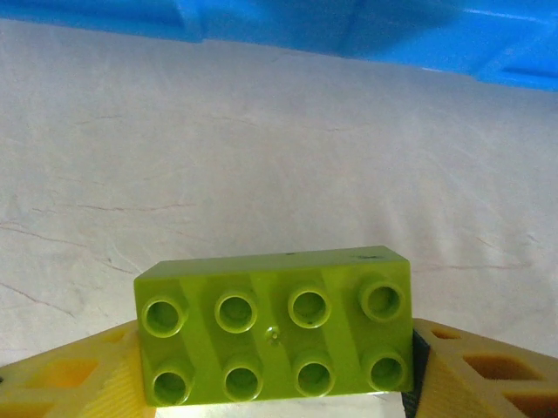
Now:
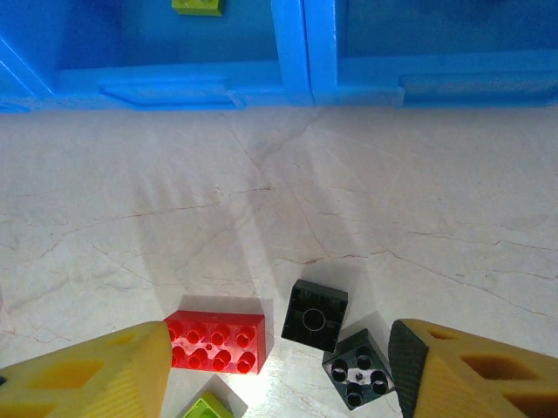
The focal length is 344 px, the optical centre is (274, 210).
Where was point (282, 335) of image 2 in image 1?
out of view
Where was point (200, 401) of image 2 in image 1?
out of view
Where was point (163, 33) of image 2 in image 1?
out of view
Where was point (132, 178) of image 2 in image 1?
[363, 202]
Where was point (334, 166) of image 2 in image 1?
out of view
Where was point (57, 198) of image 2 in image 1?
[185, 224]
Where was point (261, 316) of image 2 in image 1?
out of view
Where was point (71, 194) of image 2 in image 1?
[219, 218]
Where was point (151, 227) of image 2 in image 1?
hidden
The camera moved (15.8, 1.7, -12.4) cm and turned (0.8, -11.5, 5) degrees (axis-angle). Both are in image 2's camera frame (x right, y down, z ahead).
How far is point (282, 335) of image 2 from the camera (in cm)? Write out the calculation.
Match in image 1: out of view, so can't triangulate
Estimated depth ≈ 19.9 cm
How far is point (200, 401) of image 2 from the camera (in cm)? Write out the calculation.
Match in image 1: out of view, so can't triangulate
Estimated depth ≈ 22.4 cm
